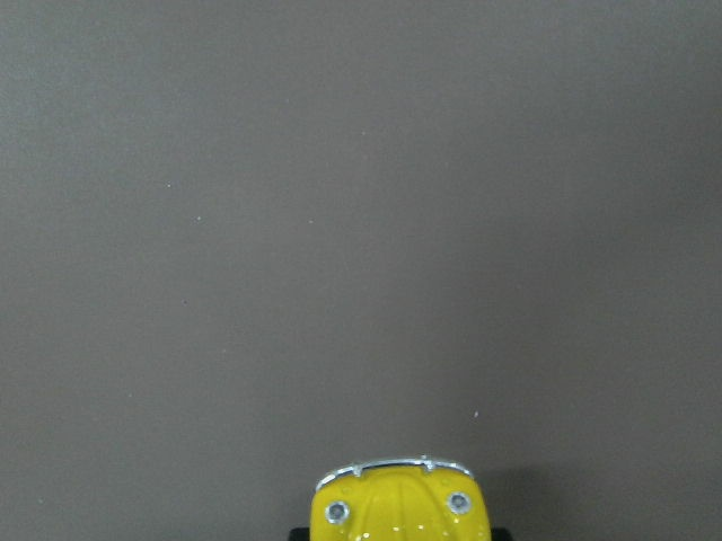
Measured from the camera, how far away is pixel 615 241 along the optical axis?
0.206 m

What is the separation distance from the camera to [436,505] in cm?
14.1

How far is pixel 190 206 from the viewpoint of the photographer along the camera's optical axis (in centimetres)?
21.0

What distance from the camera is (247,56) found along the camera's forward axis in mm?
206

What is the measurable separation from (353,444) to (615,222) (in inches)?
5.40

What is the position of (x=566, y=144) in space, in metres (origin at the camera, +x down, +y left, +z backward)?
(-0.050, -0.081, -0.205)

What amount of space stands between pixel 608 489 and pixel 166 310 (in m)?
0.194

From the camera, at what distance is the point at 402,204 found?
0.681 ft

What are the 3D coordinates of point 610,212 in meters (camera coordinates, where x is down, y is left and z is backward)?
(-0.024, -0.098, -0.206)

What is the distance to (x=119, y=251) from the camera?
0.212m

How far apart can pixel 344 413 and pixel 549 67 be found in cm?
15.9

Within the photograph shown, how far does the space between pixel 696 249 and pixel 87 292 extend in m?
0.244

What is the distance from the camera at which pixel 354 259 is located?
0.209 m

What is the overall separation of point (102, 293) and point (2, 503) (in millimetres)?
100

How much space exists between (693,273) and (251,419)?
18.6cm

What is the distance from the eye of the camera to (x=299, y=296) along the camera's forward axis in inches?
8.30

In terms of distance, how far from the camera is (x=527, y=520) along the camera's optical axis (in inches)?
8.41

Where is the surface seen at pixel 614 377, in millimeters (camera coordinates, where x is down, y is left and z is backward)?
(42, -101, -209)
